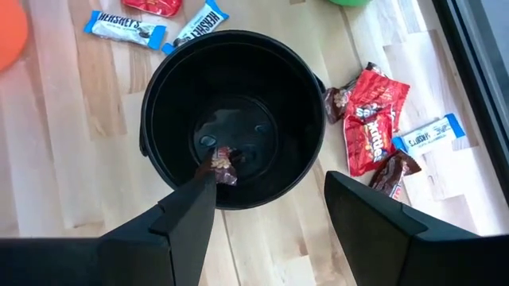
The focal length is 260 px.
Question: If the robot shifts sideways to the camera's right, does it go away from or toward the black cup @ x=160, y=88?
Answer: away from

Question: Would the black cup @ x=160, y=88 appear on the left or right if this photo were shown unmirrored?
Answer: left

